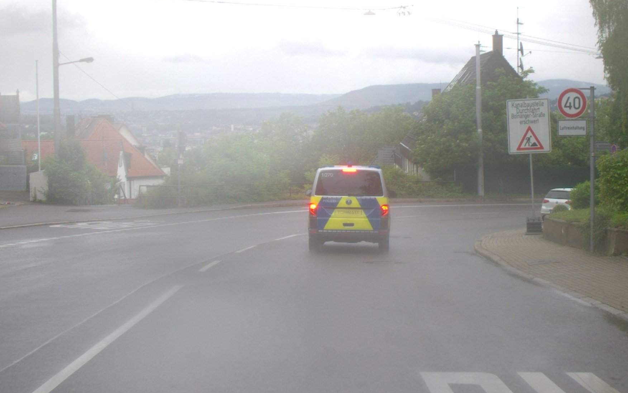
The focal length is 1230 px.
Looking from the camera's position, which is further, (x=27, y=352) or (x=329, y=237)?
(x=329, y=237)

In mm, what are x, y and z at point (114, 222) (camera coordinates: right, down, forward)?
(-6195, 808, 38231)

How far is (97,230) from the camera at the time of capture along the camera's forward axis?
34.4m

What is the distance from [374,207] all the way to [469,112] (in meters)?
43.1

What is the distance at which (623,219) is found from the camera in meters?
23.2

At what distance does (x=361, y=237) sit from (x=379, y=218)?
0.58 m

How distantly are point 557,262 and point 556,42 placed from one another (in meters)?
4.57

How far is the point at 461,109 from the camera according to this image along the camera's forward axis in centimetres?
7104

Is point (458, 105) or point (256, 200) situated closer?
point (256, 200)

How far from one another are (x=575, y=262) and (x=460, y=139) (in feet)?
155

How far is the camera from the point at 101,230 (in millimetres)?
34115

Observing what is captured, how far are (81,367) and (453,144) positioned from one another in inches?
2343

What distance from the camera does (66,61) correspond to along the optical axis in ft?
179

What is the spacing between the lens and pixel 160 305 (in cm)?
1485

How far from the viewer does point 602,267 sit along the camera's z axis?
20401 mm

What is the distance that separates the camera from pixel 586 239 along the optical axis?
2613 centimetres

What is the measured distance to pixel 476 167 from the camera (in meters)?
69.1

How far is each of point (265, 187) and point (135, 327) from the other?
42.9 meters

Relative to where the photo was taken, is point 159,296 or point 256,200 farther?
point 256,200

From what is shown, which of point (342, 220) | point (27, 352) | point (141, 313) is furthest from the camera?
point (342, 220)

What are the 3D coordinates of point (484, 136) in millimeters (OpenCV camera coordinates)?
(9349, -3284, 67535)

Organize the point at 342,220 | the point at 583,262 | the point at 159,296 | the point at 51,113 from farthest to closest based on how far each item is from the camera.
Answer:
the point at 51,113 → the point at 342,220 → the point at 583,262 → the point at 159,296

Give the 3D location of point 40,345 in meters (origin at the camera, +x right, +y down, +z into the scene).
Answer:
(-2.53, 1.37, 11.38)
